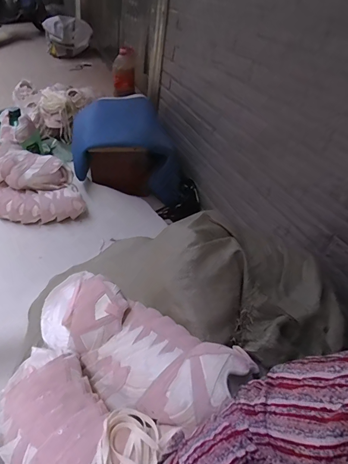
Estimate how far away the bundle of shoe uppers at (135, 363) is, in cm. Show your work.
Opposite edges: (43, 305), (228, 400)
True size ~ 35.5 cm
Size in the image = sqrt((228 - 43)**2 + (400 - 305)**2) = 208 px
Focal length ~ 330 px
Depth = focal length * true size / size in the image = 330 * 35.5 / 208 = 56.3 cm
